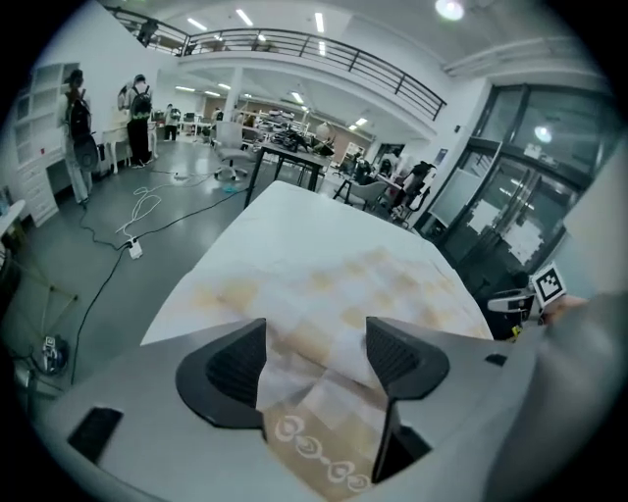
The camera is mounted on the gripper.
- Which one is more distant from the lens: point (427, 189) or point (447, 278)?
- Point (427, 189) sits farther back.
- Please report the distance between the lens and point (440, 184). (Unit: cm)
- It's roughly 261.2 centimeters from the lens.
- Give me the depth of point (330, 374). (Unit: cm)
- 12.1 centimeters, roughly.
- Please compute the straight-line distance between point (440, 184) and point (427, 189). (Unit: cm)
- Roughly 52.2 centimeters in a straight line.
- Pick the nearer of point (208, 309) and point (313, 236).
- Point (208, 309) is nearer.
